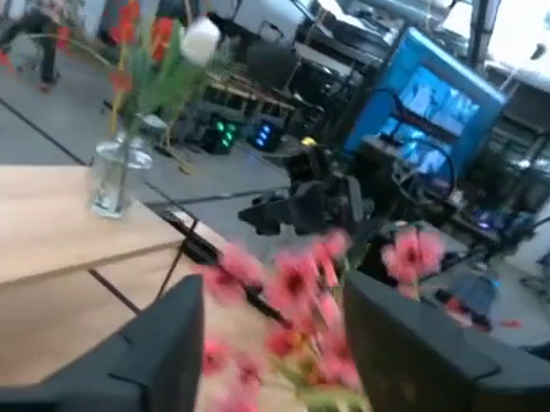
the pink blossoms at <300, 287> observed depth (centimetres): 21
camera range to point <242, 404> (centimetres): 17
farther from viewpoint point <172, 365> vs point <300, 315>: point <300, 315>
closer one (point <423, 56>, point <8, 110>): point <423, 56>
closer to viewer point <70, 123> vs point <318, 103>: point <70, 123>
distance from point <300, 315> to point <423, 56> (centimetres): 129
